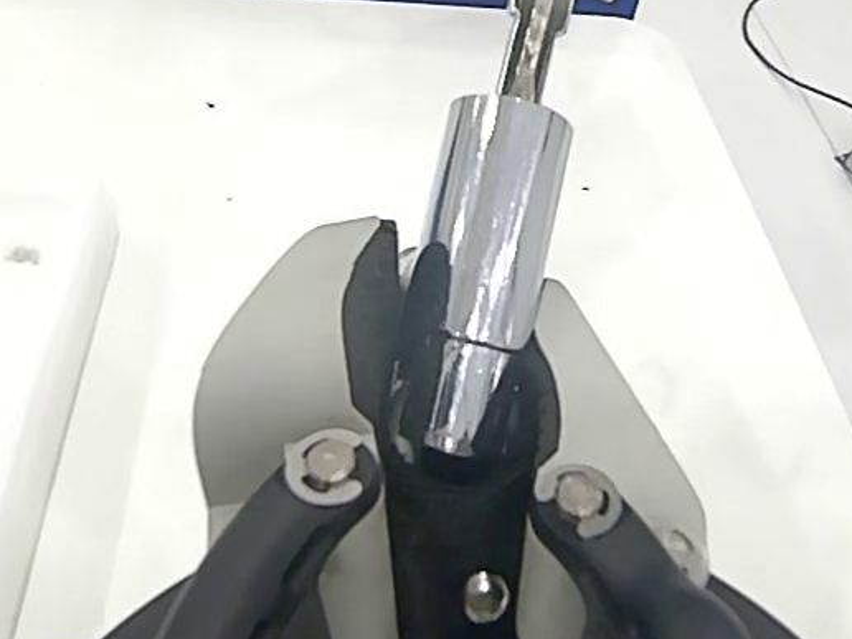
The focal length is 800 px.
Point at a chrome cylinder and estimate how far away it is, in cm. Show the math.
Pixel: (506, 147)
Endpoints: (445, 452), (515, 97)
Size in the image = √((515 − 445)² + (452 − 97)²) = 362 px
Physical size ≈ 5.0 cm
Depth = focal length × physical size / size in the image = 800 × 5.0 / 362 = 11.0 cm
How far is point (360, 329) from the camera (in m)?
0.11
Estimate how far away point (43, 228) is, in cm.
40.0
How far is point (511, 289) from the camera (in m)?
0.11
